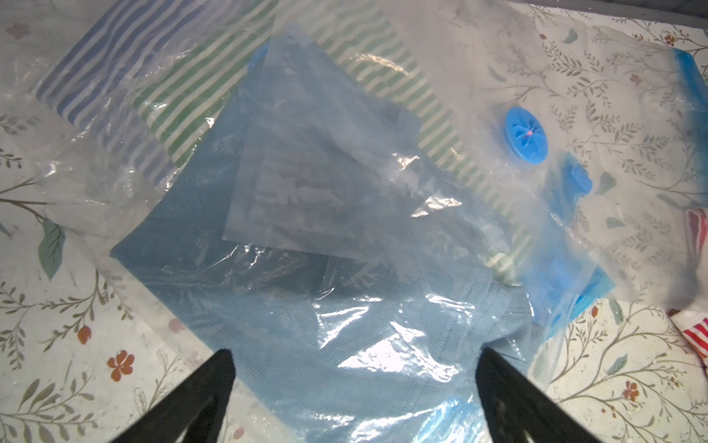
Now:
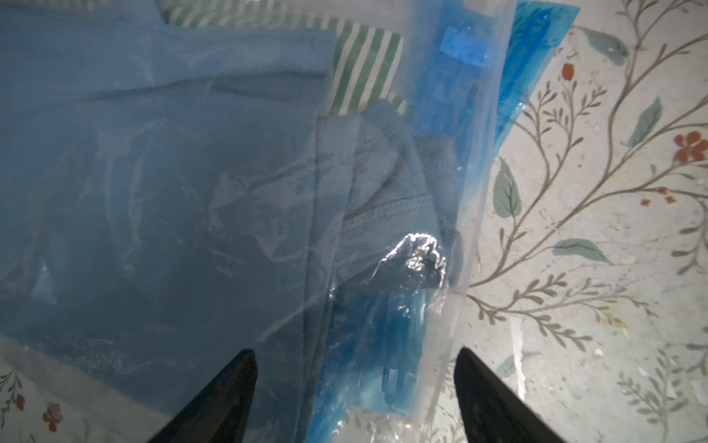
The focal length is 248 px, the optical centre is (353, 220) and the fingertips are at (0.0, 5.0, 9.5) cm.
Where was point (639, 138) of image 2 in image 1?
[612, 372]
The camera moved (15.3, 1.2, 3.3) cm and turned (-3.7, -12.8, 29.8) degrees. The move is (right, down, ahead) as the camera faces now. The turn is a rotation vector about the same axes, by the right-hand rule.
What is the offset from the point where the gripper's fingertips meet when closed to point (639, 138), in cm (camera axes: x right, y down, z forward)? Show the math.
Same point in image 1: (612, 372)
Lens distortion: small
Without the rotation = (612, 372) rotated by (3.7, 12.8, -29.8) degrees = (817, 189)
Parallax in x = 817 − 639 = 178 px
Pixels from centre = 817 − 353 = 464 px
Depth = (focal length × move right − pixels from centre × move ahead) ÷ parallax = (248 × 15.3 − 464 × 3.3) ÷ 178 = (3794.4 − 1531.2) ÷ 178 = 2263.2 ÷ 178 = 12.7 cm
Right of the camera ≈ 14.7 cm
Down from the camera ≈ -4.0 cm
Offset = (right, down, depth) − fingertips = (14.7, -4.0, 12.7) − (0.0, 5.0, 9.5) = (14.7, -9.0, 3.2) cm
Between the fingers? no
